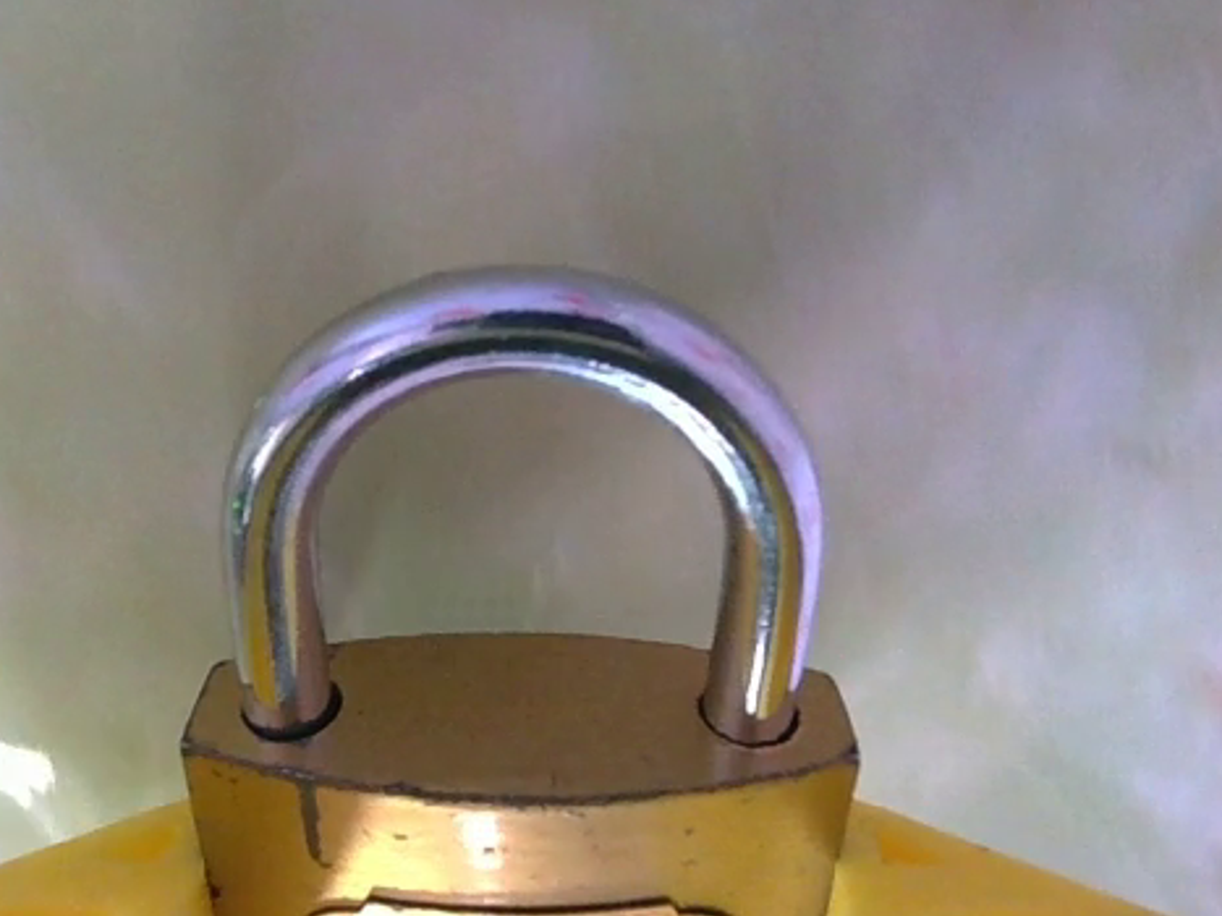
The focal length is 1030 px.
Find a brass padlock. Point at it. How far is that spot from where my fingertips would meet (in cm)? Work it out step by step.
Where the fingertips would meet: at (517, 792), depth: about 9.5 cm
Brass padlock: at (514, 862), depth: about 6.8 cm
Ahead = object depth - fingertip depth = 6.8 - 9.5 = -2.7 cm
Right of the fingertips: about 0.0 cm
Down from the fingertips: about -0.4 cm
Distance = sqrt(ahead^2 + right^2 + down^2) = sqrt((-2.7)^2 + 0.0^2 + (-0.4)^2) = 2.7 cm
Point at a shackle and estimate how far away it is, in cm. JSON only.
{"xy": [501, 320], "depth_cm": 5.8}
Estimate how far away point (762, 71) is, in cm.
7.2
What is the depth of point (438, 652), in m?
0.079
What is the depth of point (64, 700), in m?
0.086
